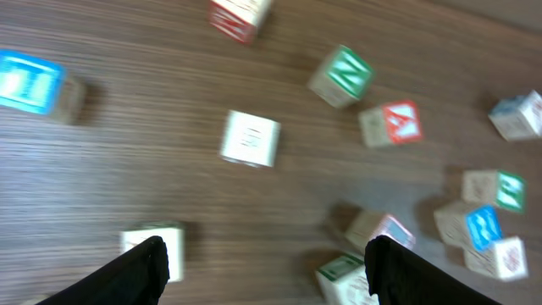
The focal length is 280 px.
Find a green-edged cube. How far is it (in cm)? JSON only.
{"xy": [343, 275], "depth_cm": 18.9}
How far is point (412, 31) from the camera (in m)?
0.264
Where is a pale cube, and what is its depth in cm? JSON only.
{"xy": [175, 254], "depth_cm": 16.1}
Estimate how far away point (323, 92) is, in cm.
22.1
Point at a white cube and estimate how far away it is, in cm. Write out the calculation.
Location: (251, 138)
Endpoints: (245, 164), (255, 115)
Apparent span = √((255 - 245)² + (164 - 115)²) = 50 px
Real span ≈ 3.3 cm
Depth = focal length × real span / apparent span = 280 × 3.3 / 50 = 18.5 cm
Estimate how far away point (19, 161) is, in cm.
17.0
